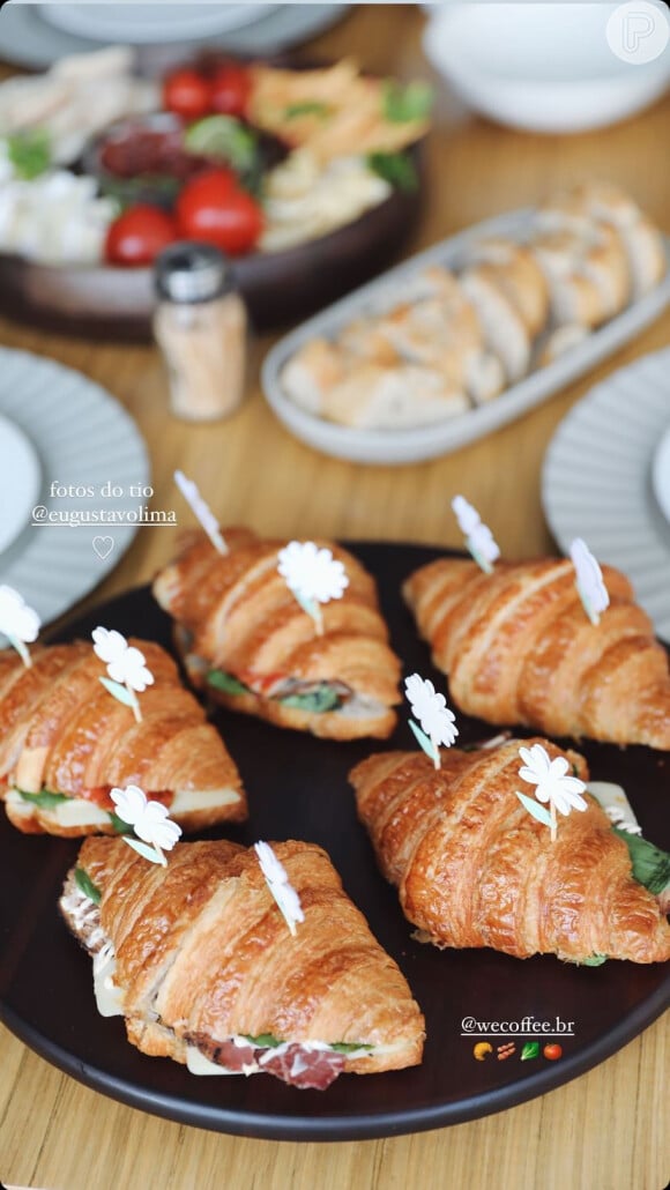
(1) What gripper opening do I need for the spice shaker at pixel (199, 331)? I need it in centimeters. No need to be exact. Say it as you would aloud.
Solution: Five centimetres.
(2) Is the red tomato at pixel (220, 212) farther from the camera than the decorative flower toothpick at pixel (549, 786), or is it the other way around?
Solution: The red tomato.
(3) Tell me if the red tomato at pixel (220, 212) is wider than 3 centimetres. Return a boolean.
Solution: True
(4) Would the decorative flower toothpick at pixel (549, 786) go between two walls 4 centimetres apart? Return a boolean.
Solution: True
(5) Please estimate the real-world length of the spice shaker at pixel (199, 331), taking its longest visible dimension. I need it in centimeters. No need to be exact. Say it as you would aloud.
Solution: Nine centimetres.
